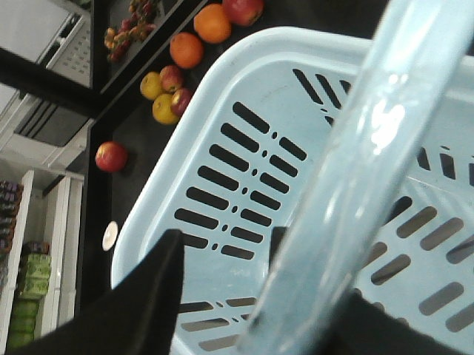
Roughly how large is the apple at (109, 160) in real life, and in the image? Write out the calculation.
Real span ~ 9.1 cm
Opposite edges: (106, 171), (116, 142)
Span in the image = sqrt((116 - 106)**2 + (171 - 142)**2) = 31 px
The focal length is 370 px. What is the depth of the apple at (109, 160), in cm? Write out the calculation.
Distance = focal length * real span / span in the image = 370 * 9.1 / 31 = 108.6 cm
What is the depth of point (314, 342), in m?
0.071
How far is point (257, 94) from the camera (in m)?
0.241
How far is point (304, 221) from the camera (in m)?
0.077
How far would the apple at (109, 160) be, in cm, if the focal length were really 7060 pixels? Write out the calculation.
Distance = focal length * real span / span in the image = 7060 * 9.1 / 31 = 2072.5 cm
